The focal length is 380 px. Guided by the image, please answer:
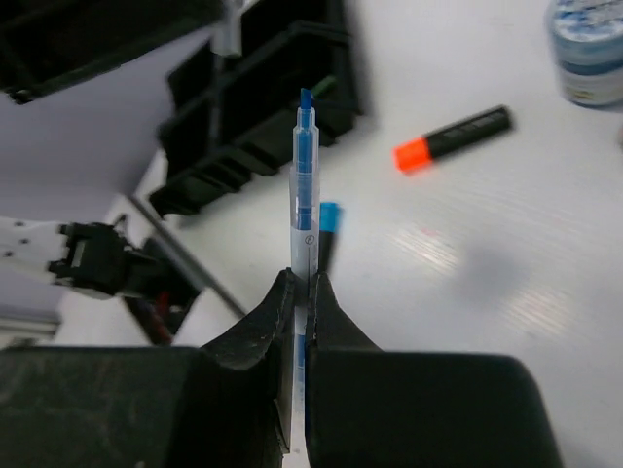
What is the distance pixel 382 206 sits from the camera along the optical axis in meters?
0.38

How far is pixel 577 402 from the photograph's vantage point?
0.777 ft

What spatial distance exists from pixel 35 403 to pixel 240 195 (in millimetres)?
505

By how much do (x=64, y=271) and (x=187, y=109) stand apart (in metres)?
0.26

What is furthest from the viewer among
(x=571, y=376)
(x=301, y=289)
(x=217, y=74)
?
(x=217, y=74)

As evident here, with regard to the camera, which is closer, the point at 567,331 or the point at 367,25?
the point at 567,331

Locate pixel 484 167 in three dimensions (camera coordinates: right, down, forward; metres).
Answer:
(0.141, -0.055, 0.325)

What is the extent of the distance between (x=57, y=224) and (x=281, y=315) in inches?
18.35

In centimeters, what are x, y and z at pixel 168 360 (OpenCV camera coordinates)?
(-1.3, 1.1, 3.3)

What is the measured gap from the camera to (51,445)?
29 millimetres

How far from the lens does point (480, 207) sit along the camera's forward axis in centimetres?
31.6

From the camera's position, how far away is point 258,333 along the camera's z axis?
8.6 cm

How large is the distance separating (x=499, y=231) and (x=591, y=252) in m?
0.06

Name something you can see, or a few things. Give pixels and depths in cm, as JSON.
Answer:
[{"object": "blue pen", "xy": [305, 185], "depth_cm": 12.2}]

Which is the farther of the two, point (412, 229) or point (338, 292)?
point (338, 292)

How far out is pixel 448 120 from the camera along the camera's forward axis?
14.27 inches

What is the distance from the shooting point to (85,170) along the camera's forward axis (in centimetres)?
70.8

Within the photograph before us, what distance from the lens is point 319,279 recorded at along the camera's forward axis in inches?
5.20
